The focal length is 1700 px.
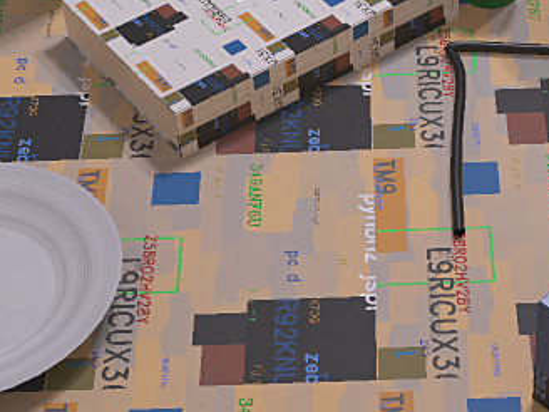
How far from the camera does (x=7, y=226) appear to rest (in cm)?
91.5

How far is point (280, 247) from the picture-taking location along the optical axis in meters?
0.897

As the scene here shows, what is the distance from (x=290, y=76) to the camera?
37.88 inches

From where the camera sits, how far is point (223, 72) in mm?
947

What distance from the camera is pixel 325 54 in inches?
38.14

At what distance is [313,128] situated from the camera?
37.77 inches
